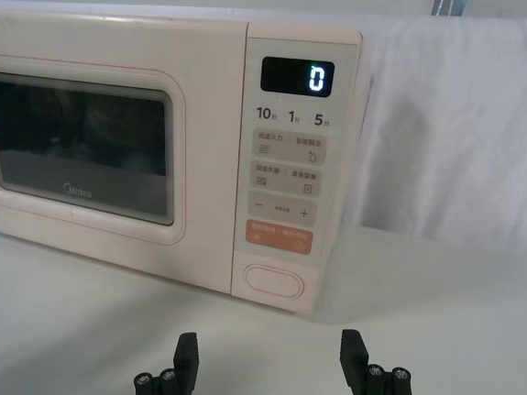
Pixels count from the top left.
how long is the thing, the button at (x=276, y=281)
A. 0.118m B. 0.056m
B
Estimate depth: the button at (x=276, y=281).
A. 0.333m B. 0.564m
A
